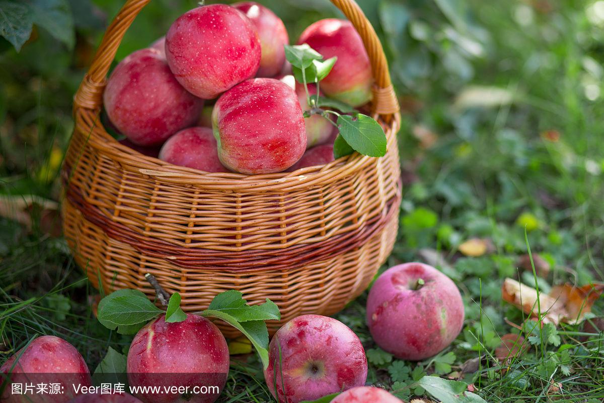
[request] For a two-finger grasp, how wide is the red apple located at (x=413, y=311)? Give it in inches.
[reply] Probably around 3 inches.
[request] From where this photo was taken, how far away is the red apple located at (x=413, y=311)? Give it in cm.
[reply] Around 62 centimetres.
